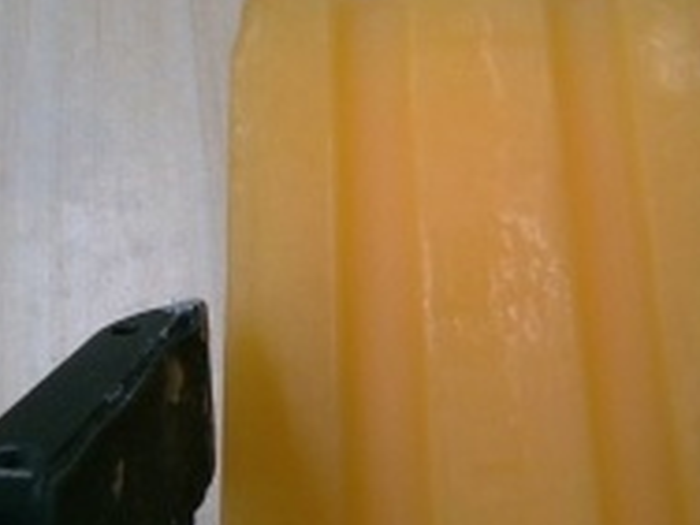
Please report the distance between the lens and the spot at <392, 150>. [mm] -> Approx. 109 millimetres
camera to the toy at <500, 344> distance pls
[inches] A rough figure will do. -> Approx. 4 inches
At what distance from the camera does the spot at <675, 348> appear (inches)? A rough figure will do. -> Approx. 4 inches
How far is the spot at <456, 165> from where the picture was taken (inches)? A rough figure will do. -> Approx. 4 inches
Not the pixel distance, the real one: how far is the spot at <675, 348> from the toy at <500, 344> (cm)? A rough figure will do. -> Approx. 2 centimetres
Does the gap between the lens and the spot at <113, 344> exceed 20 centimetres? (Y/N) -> N
